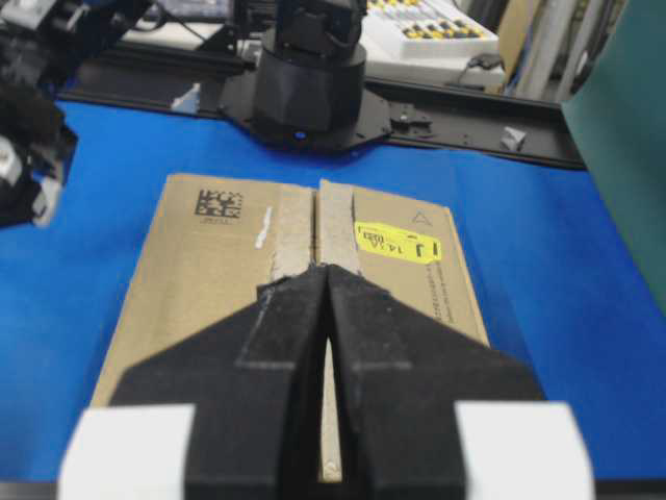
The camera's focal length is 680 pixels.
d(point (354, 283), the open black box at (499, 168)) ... Not found
